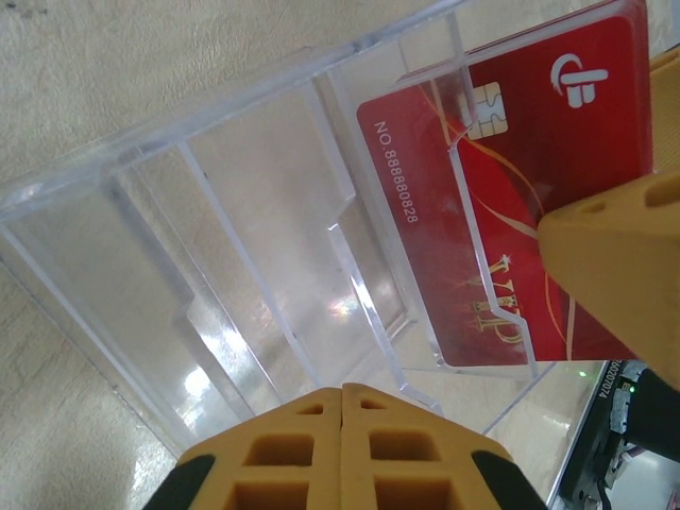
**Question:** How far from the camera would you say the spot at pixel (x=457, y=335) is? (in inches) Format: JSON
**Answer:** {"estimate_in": 5.0}

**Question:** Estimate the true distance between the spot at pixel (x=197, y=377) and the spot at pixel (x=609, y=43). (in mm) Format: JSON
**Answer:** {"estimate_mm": 122}

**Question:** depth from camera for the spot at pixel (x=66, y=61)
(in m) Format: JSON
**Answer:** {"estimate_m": 0.087}

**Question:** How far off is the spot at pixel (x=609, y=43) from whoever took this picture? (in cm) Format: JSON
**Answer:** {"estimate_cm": 7.5}

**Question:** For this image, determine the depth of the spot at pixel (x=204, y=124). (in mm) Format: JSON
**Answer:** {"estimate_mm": 108}

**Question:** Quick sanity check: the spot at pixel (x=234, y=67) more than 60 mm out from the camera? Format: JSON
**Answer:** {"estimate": true}

